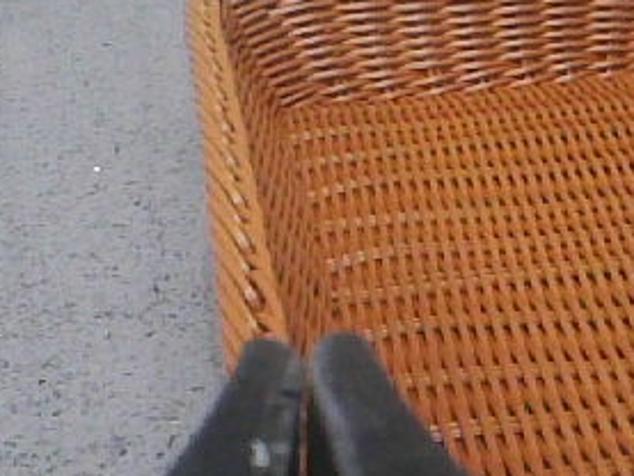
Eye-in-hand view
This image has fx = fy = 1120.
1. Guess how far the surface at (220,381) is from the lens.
34.5 centimetres
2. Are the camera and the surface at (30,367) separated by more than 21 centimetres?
yes
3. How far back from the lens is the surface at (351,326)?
34.8 centimetres
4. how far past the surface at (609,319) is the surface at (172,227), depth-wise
6.6 centimetres
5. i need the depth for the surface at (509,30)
47.7 centimetres
